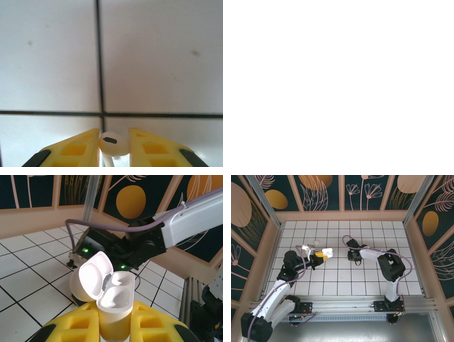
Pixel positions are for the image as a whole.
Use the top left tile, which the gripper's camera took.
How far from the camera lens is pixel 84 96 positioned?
103 mm

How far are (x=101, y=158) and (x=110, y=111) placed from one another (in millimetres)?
39

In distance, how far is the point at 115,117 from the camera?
10.1 centimetres

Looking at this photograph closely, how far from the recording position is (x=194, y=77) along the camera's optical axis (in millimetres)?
89

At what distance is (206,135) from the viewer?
9.2 centimetres

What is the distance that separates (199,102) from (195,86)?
0.011m

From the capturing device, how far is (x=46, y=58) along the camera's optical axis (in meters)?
0.105

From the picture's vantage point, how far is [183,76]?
0.294ft

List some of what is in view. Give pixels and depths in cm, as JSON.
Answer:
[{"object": "earbud", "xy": [115, 146], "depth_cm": 8.7}]

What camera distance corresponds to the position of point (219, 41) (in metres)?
0.084

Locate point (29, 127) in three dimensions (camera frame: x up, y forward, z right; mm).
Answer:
(-36, 116, -70)

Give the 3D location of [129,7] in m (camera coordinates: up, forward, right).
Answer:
(0.051, 0.091, 0.012)

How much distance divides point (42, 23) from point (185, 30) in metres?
0.100

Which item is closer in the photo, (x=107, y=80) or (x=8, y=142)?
(x=107, y=80)

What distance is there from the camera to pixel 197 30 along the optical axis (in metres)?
0.085

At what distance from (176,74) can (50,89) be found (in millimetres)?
93
